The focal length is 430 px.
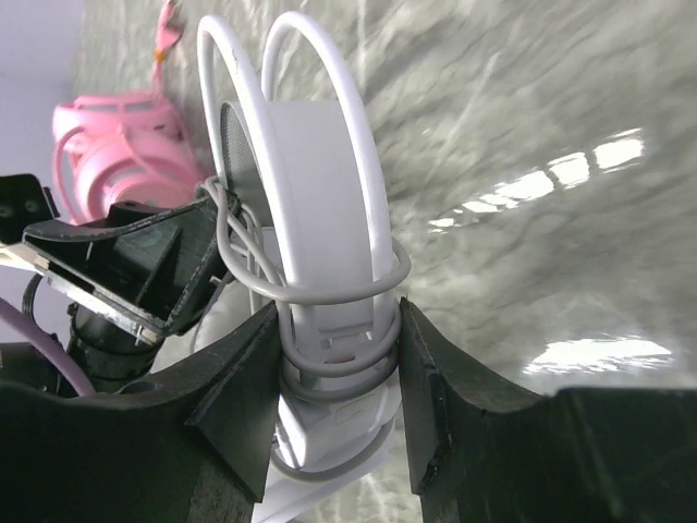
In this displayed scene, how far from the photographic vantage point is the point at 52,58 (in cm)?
73.1

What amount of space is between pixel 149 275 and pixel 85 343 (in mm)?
77

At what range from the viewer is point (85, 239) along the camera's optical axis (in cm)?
23.2

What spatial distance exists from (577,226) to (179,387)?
156 millimetres

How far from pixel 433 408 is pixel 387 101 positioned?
18.9 cm

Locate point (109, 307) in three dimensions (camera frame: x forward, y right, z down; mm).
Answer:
(241, -140, 27)

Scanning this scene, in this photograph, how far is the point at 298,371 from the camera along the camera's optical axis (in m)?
0.132

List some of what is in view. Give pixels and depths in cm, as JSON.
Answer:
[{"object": "white headphones", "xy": [328, 185], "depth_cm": 12.7}, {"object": "table", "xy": [523, 98], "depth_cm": 17.7}]

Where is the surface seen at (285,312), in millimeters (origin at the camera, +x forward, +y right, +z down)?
(129, -21, 16)

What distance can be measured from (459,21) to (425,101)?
38 mm

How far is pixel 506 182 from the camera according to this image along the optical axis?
18.9cm

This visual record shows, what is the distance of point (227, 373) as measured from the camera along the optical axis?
87 mm

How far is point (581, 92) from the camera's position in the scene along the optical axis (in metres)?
0.161

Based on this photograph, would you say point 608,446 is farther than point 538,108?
No

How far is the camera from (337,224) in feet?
0.412

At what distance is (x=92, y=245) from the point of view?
237 millimetres

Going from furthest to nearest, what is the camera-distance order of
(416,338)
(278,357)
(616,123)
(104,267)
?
(104,267), (616,123), (278,357), (416,338)
